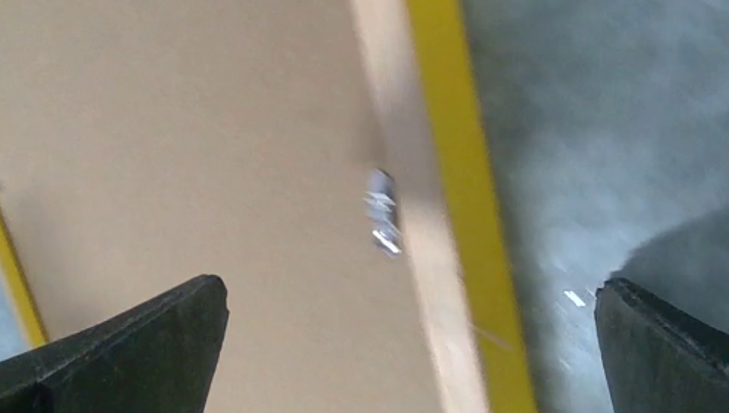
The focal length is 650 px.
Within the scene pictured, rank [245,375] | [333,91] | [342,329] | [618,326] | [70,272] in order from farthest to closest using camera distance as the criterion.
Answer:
[70,272], [245,375], [342,329], [333,91], [618,326]

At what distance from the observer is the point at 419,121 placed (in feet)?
0.502

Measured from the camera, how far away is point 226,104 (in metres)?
0.222

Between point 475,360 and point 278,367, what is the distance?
0.109m

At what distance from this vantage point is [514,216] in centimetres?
15.9

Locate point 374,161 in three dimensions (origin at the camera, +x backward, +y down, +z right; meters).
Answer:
(-0.184, -0.013, 0.003)

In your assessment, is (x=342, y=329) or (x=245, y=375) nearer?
(x=342, y=329)

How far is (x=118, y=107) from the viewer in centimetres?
27.0

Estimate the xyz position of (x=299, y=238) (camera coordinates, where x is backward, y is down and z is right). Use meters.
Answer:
(-0.218, 0.011, -0.021)

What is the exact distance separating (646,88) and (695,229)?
1.24 inches

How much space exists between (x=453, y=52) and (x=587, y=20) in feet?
0.108

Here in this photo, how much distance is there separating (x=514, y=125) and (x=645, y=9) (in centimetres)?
4.0

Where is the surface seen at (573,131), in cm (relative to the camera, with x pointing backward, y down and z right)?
(-14.2, -1.7, 4.7)

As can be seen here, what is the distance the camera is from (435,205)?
159mm

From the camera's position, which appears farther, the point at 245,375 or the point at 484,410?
the point at 245,375

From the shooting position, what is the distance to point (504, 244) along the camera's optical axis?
6.47 inches

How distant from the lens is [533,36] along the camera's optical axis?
0.141 metres

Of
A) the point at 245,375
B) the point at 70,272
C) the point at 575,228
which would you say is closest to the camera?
the point at 575,228

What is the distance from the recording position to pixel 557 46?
0.453 ft

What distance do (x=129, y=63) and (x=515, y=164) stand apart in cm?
16.6

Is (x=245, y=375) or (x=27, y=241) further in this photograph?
(x=27, y=241)

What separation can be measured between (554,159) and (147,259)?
0.206 metres

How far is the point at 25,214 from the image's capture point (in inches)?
14.89
